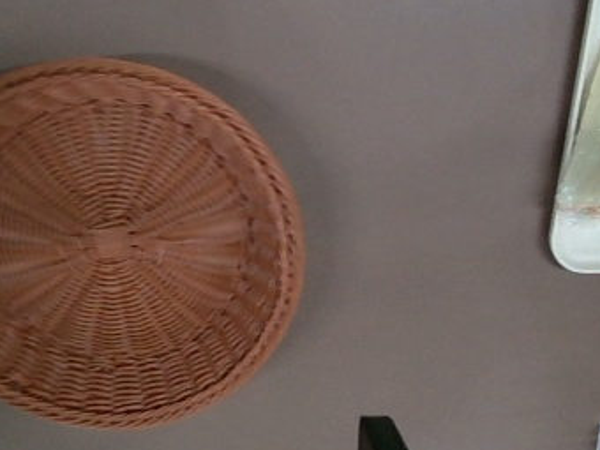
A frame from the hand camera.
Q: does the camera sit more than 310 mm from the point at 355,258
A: yes
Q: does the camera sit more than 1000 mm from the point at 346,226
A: no
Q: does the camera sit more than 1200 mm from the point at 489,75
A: no
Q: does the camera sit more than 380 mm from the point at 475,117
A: yes
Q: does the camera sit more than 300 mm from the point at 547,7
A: yes
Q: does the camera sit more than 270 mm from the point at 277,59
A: yes
